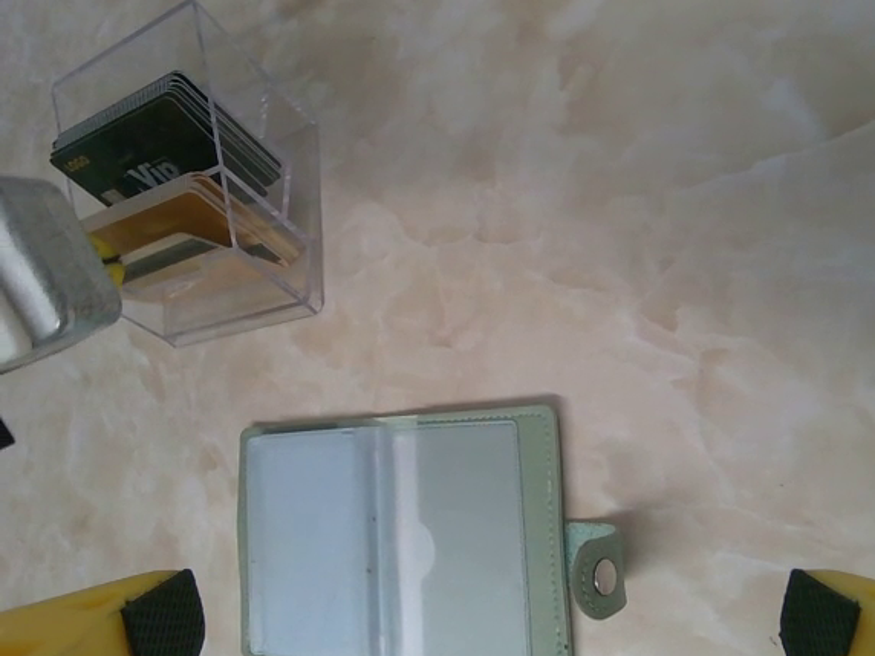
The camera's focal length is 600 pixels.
- Is the gripper going to be short of the card holder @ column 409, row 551 even after moving 30 cm in the direction it points?
- no
- State the lateral offset of the card holder with respect to the gripper tips.
- My estimate is 3.1 cm to the left.
- Relative to my fingertips, how far to the side is the dark vip card @ column 155, row 136?
- 13.8 cm to the left, approximately.
